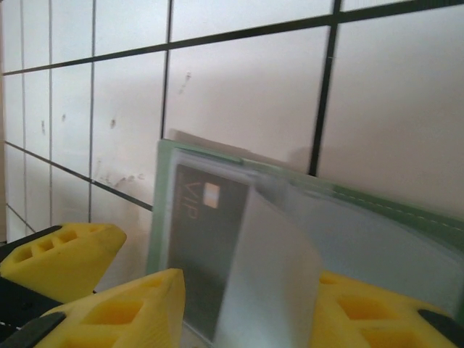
Q1. How far forward of the tool tip is the black VIP credit card @ column 208, row 201, along the tool axis, in cm?
A1. 5.1 cm

Q2. Tell me the sideways offset of the black VIP credit card @ column 208, row 201 relative to the end effector. Answer in cm.
A2. left: 1.3 cm

